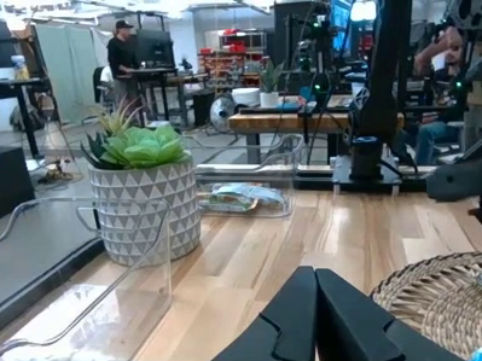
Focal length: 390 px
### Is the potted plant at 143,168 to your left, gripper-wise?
yes

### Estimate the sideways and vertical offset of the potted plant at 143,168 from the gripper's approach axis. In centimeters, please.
18.0 left / 4.5 down

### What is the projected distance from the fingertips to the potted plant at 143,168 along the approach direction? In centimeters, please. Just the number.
36.5

